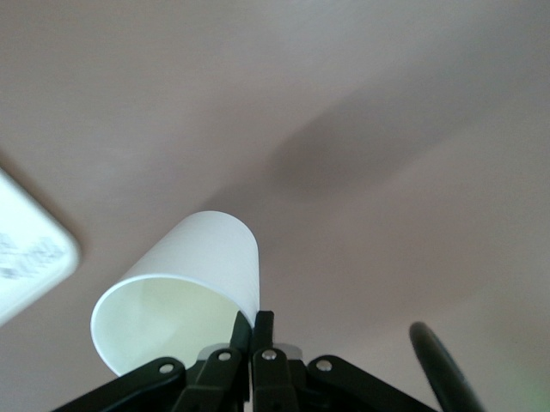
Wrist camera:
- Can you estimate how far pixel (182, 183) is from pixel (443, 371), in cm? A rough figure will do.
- 25 cm
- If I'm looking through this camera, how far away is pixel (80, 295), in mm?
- 358 mm
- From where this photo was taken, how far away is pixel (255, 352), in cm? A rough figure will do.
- 12 cm
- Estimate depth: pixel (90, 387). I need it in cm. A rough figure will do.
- 41 cm
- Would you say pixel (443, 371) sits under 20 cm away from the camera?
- yep
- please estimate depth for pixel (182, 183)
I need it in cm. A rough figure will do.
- 30 cm
